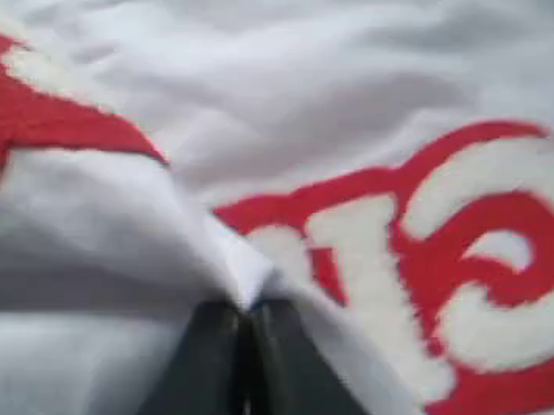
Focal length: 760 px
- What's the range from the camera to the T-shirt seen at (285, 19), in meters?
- 0.266 m
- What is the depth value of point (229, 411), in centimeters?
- 8.8 cm
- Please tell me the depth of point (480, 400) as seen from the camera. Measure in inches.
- 9.4 in
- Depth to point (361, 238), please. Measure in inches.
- 9.8 in
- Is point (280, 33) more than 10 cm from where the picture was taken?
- Yep
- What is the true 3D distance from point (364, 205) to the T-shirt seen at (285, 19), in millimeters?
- 72 mm
